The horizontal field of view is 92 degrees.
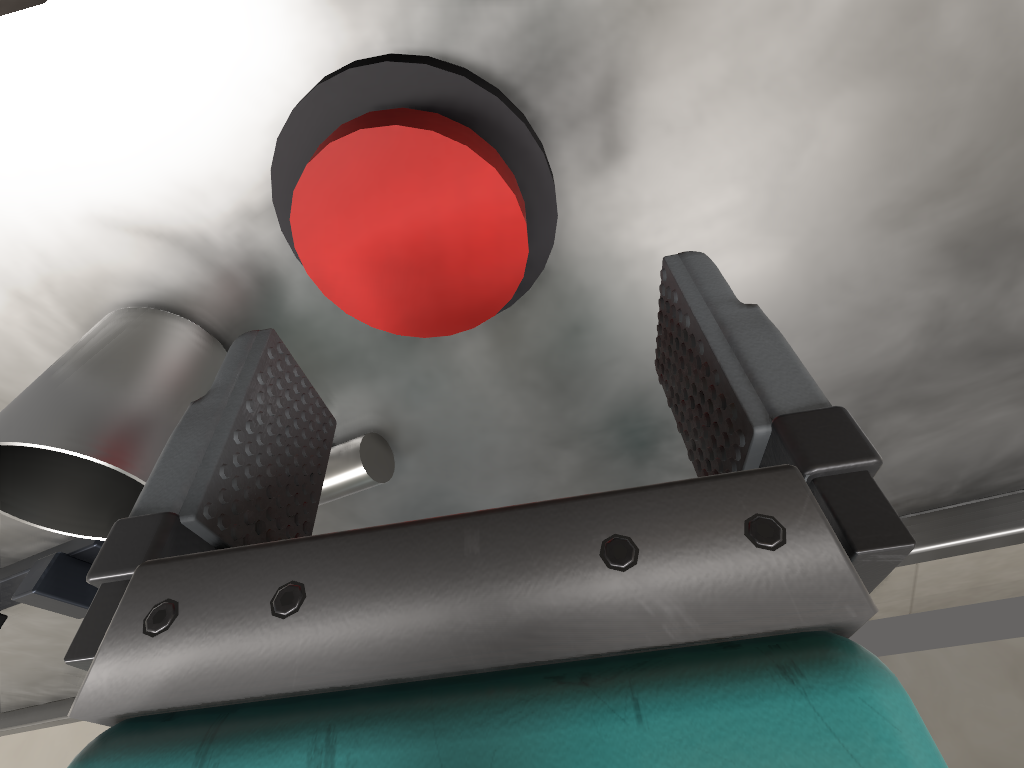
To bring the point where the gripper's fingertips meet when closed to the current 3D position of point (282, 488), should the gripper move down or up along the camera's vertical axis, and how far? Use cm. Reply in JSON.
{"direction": "down", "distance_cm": 3.3}

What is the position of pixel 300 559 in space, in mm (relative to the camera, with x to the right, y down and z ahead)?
(-29, 24, 68)

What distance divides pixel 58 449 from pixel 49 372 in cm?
3.9

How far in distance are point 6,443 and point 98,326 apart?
0.192 ft

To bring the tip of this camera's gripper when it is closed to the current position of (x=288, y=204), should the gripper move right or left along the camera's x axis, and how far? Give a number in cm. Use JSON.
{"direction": "left", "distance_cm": 6.1}

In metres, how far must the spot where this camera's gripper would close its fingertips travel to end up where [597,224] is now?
0.071

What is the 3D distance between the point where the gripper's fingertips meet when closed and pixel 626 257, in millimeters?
79

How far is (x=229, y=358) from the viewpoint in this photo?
0.372 feet

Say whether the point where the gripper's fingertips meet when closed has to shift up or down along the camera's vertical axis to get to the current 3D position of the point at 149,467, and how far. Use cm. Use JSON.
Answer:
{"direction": "down", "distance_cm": 3.6}

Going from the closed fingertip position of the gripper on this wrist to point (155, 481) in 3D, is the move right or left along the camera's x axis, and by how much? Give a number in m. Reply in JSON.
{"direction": "left", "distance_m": 0.057}

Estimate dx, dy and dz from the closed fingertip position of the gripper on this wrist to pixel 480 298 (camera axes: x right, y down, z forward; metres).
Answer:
(-0.002, -0.019, 0.031)

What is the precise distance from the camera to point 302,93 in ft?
0.454

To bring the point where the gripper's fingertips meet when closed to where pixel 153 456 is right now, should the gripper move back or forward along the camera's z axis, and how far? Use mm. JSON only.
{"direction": "forward", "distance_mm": 28}

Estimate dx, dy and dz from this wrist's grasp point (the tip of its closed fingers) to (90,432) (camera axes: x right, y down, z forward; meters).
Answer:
(-0.118, 0.024, 0.017)

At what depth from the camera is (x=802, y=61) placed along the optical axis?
0.135 m

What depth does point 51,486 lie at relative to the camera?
0.585 feet

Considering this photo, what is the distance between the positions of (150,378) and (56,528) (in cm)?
6.5

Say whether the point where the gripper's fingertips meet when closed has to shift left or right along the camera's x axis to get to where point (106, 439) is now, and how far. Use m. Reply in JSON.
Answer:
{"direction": "left", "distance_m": 0.114}

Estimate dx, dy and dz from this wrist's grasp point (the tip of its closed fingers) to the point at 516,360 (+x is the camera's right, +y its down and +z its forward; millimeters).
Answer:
(11, -1, 84)

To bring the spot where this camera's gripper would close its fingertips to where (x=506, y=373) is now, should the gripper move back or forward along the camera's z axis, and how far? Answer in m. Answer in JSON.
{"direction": "forward", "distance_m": 0.090}
